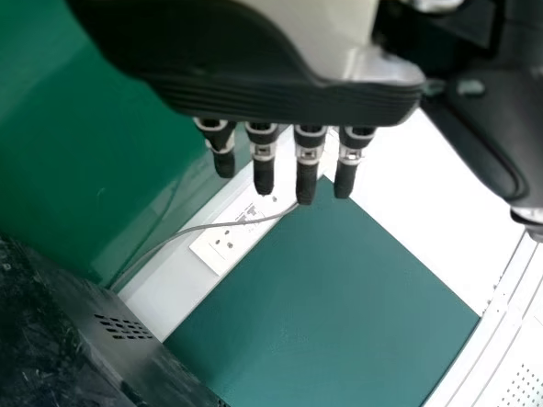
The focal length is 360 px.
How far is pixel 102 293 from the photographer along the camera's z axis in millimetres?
367

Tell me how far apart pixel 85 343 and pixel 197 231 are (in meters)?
0.354

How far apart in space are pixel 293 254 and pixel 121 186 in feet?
1.021

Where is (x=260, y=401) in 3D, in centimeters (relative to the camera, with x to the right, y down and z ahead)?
(-1.9, 29.8, 49.7)

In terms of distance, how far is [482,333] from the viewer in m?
0.559

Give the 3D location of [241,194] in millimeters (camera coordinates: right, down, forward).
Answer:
(-47, -14, 566)

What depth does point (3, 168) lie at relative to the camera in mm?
186

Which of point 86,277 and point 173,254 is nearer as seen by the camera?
point 86,277

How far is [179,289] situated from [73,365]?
1.170ft

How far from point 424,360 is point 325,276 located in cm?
22.8

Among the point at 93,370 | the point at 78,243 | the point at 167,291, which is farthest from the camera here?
the point at 167,291

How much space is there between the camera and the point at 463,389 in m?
0.529

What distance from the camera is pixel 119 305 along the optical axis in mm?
397

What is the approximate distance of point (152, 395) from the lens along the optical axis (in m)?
0.213

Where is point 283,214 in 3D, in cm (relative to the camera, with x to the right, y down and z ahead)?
(1.9, 1.7, 57.4)

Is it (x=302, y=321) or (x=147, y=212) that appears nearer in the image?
(x=147, y=212)

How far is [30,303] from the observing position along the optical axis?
0.174 meters

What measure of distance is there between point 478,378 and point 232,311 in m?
0.454

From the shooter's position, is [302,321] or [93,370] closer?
[93,370]

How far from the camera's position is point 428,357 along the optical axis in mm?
545

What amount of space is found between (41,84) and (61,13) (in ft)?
0.139

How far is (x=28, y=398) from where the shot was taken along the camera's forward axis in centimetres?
12.4

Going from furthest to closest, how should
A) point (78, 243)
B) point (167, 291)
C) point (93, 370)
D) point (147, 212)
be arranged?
1. point (167, 291)
2. point (147, 212)
3. point (78, 243)
4. point (93, 370)
